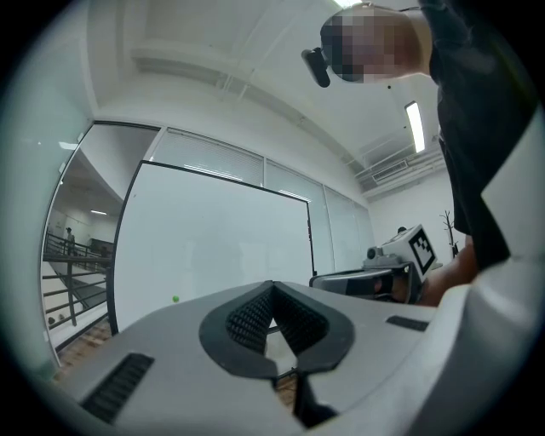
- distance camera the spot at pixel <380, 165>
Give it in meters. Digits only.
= 2.61
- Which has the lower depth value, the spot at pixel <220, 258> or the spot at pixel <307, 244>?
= spot at pixel <220, 258>
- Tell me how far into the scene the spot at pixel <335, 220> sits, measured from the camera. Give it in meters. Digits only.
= 2.02
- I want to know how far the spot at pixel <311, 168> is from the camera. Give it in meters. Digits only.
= 1.97
